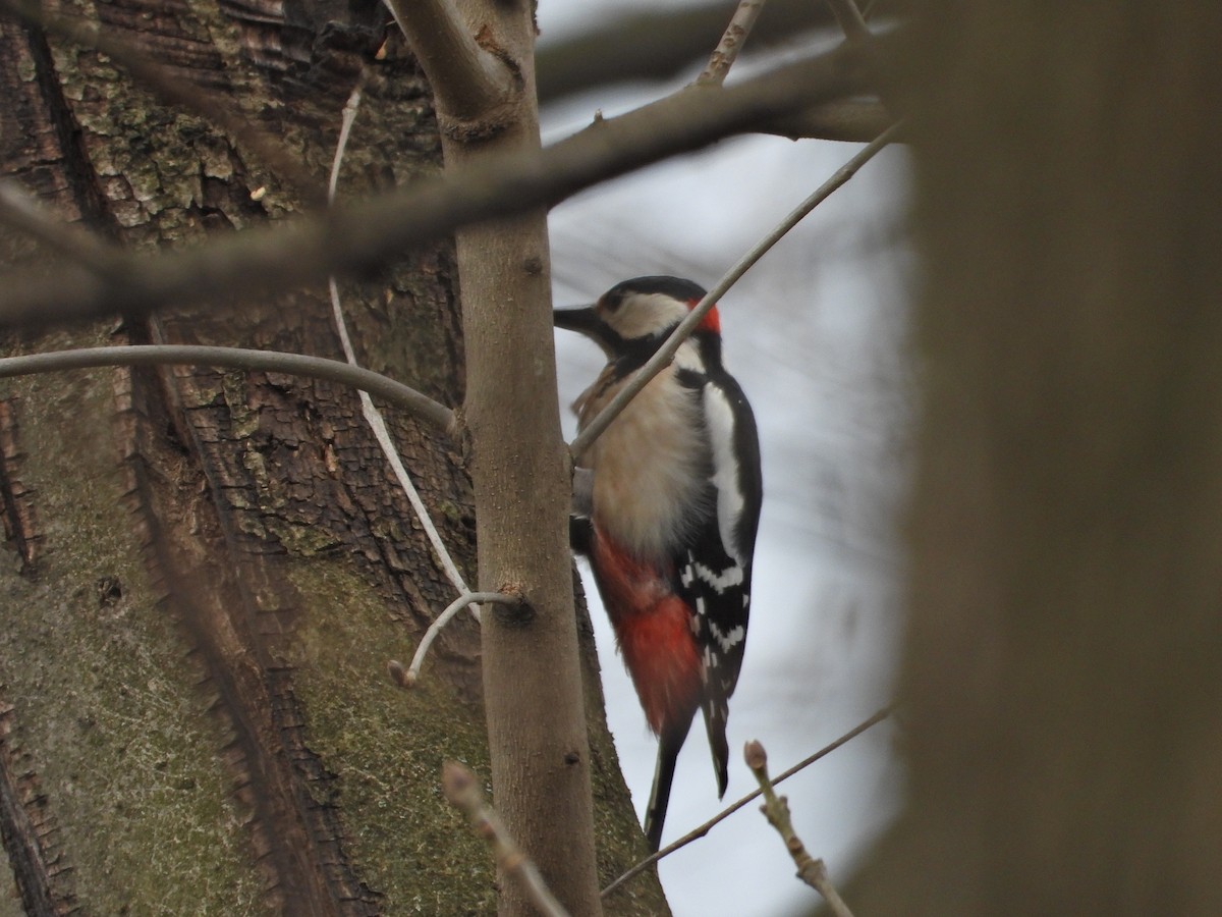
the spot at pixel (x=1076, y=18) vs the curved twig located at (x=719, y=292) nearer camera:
the spot at pixel (x=1076, y=18)
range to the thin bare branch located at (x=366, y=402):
0.819 m
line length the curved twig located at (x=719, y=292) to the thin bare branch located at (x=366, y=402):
0.169 m
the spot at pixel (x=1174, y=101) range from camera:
0.527 m
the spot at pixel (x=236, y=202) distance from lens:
0.848 m
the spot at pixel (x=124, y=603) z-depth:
0.781 m
